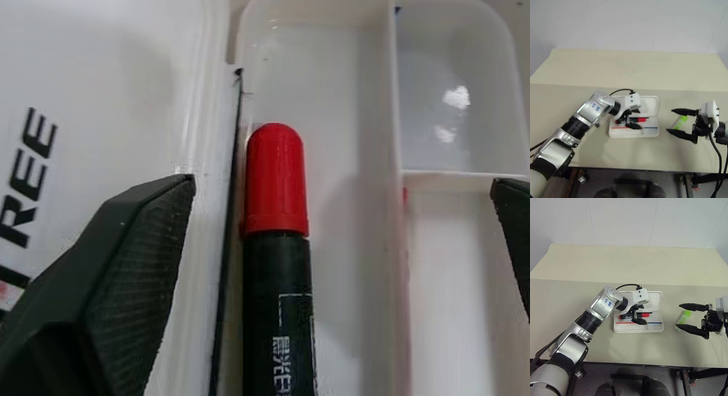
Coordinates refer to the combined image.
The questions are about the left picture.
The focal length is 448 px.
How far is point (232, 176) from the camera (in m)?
0.137
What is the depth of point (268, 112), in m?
0.144
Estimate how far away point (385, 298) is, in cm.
12.6
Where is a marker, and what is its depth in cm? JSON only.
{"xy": [277, 273], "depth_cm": 11.6}
